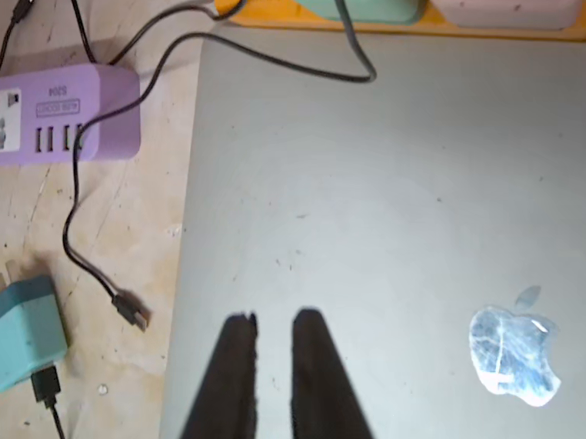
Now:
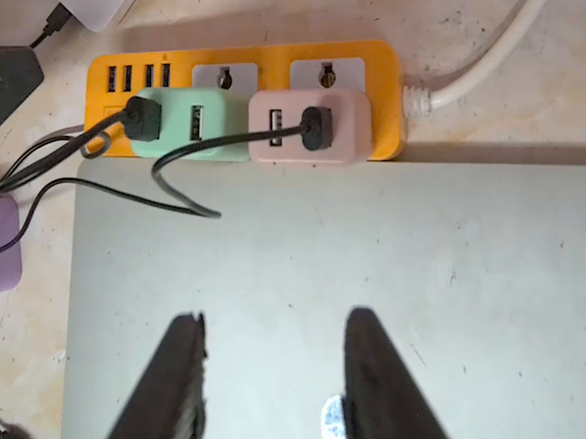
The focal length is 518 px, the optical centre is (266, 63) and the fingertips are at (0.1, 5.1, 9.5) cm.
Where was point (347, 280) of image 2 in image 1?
[516, 177]
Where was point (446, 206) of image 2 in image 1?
out of view
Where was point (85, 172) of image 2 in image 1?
[216, 31]
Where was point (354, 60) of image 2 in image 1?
out of view
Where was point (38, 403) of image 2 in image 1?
[151, 273]
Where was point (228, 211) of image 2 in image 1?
[382, 77]
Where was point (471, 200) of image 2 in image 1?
out of view
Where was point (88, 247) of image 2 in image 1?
[211, 119]
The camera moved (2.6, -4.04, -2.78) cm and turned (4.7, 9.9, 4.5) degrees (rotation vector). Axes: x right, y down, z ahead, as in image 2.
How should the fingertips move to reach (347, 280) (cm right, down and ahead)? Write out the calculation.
Match in image 1: (516, 177)
Lens distortion: small, but non-square pixels can throw off triangulation
Estimated depth ~ 23.1 cm
Right of the camera ~ 3.7 cm
Down from the camera ~ 9.0 cm
Offset = (right, down, depth) - fingertips = (3.7, 9.0, 23.1) - (0.1, 5.1, 9.5) = (3.6, 3.9, 13.6) cm
Between the fingers? no
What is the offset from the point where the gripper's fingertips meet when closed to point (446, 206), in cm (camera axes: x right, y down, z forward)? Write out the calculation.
Match in image 1: out of view, so can't triangulate
Estimated depth ~ 22.3 cm
Right of the camera ~ 7.8 cm
Down from the camera ~ 5.7 cm
Offset = (right, down, depth) - fingertips = (7.8, 5.7, 22.3) - (0.1, 5.1, 9.5) = (7.7, 0.6, 12.8) cm
Between the fingers? no
